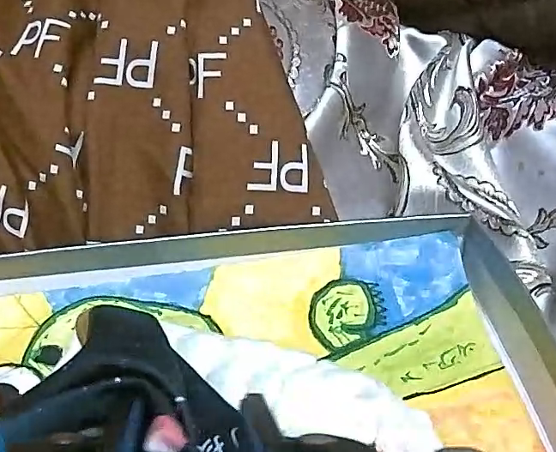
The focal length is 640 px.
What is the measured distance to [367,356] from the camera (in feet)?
1.012

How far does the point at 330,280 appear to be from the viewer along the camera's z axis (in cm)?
35.0

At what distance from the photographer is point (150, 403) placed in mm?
128

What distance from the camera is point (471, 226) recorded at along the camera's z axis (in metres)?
0.373

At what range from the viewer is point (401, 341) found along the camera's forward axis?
1.037 feet

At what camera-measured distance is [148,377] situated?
0.134m

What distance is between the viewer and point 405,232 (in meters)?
0.376

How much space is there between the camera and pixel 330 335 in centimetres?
31.9
